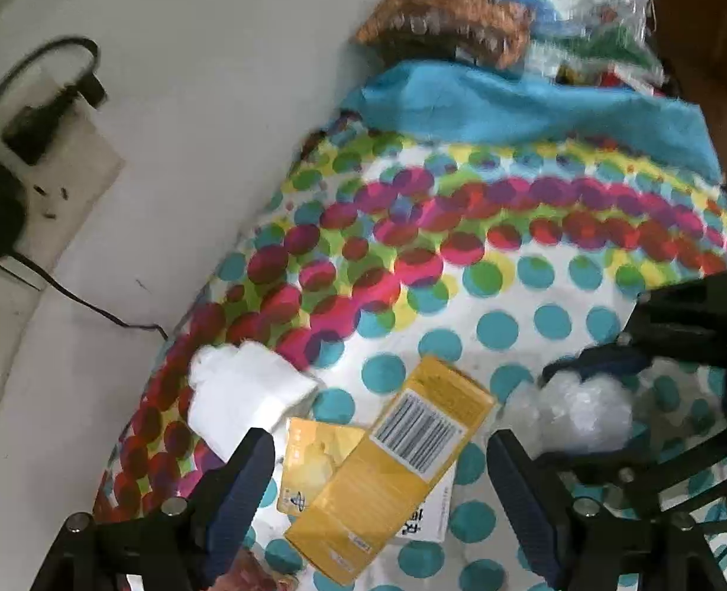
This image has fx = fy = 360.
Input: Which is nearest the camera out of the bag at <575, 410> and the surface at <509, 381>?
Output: the bag at <575, 410>
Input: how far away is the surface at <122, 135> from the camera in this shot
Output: 15.3 centimeters
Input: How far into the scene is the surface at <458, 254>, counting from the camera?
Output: 22.0 centimeters
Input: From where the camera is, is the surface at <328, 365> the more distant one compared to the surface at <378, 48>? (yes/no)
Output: no
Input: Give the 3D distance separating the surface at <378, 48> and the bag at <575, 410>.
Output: 31.8 centimeters
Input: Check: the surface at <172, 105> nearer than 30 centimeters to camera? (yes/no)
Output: yes
